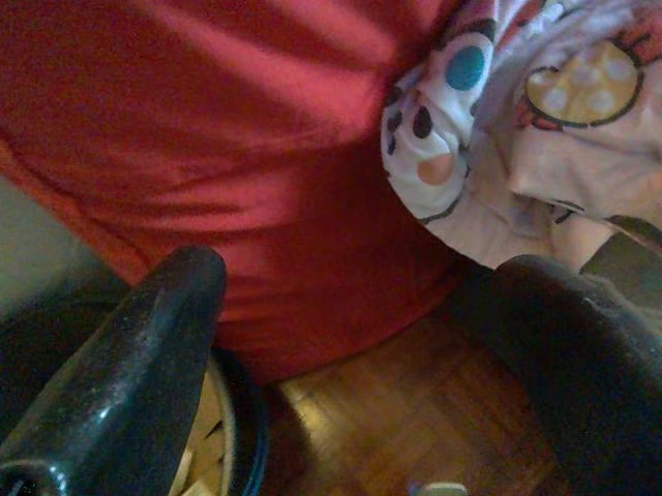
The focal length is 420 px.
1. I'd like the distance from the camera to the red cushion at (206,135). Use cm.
19.6
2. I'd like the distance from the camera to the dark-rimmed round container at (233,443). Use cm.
34.4
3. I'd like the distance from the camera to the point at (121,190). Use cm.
20.8
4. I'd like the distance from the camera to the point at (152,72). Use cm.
15.3
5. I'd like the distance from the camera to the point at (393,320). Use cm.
58.0
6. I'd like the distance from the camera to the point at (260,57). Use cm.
17.1
